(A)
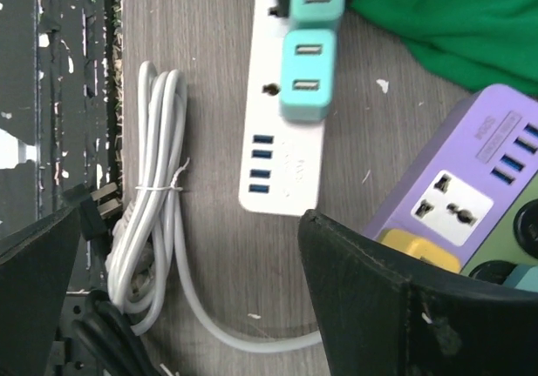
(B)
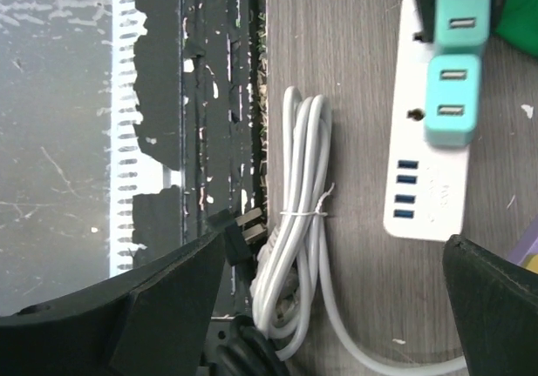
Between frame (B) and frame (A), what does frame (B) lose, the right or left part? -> Right.
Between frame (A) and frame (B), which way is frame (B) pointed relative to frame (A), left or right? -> Left.
